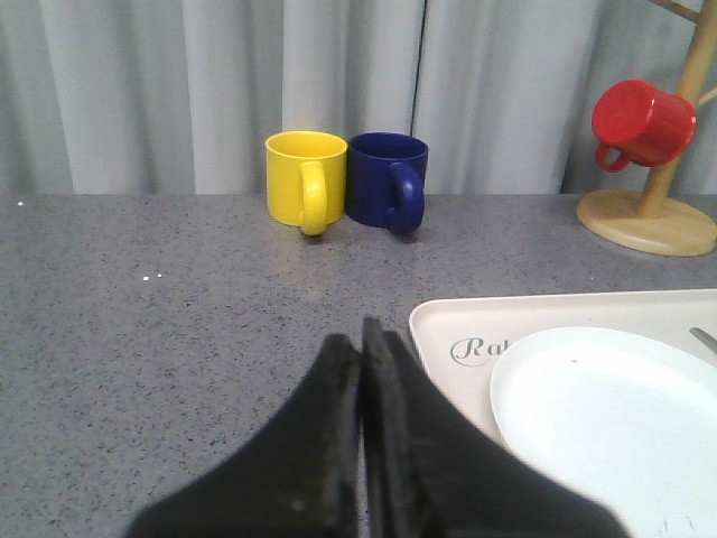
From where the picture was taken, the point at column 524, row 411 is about 37.2 cm away.
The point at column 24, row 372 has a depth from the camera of 38.3 cm.
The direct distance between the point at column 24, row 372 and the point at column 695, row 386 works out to 46.8 cm.
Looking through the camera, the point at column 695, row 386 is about 38.9 cm away.
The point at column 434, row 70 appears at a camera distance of 60.9 cm.
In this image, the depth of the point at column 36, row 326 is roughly 42.7 cm.
